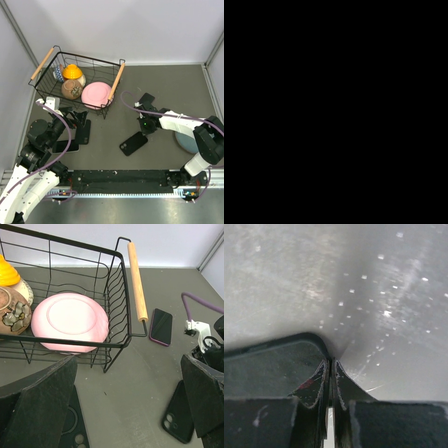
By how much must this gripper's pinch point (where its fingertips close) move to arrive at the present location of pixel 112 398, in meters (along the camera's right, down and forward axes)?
(-0.011, 0.127, 0.277)

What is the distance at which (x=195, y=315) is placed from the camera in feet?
2.230

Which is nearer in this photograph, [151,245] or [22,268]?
[22,268]

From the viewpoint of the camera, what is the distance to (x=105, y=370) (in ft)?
1.481

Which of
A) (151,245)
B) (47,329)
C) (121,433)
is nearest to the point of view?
(121,433)

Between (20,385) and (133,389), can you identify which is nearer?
(20,385)

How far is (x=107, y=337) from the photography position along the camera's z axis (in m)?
0.525

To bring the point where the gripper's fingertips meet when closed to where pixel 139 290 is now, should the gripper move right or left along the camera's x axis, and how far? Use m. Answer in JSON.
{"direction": "right", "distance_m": 0.041}

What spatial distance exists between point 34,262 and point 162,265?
55.5cm

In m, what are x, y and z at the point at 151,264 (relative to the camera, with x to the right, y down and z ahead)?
(0.184, -0.329, 0.828)

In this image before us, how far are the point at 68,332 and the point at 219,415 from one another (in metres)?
0.394

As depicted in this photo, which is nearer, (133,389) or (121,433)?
(121,433)

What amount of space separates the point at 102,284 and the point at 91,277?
1.88 inches

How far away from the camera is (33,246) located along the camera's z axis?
1.948 ft

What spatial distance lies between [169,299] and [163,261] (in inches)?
9.88

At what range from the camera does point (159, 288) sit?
2.364 feet

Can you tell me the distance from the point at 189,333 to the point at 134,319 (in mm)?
208

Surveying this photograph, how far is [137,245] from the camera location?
0.718 meters

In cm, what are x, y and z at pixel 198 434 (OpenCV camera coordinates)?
(5.4, 6.2, 10.9)

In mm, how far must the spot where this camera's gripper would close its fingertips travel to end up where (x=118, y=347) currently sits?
186

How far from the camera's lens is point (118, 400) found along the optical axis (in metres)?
0.425

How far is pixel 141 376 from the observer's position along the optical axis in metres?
0.475

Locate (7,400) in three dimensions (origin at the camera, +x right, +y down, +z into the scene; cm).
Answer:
(-3.8, 2.3, 6.9)

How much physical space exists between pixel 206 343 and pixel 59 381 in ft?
1.221

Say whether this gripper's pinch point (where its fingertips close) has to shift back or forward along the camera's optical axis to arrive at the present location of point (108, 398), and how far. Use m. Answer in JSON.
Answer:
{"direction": "forward", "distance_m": 0.275}

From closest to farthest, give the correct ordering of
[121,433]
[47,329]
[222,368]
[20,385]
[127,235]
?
[20,385] → [222,368] → [121,433] → [47,329] → [127,235]

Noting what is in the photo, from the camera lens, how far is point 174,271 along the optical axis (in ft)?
2.730
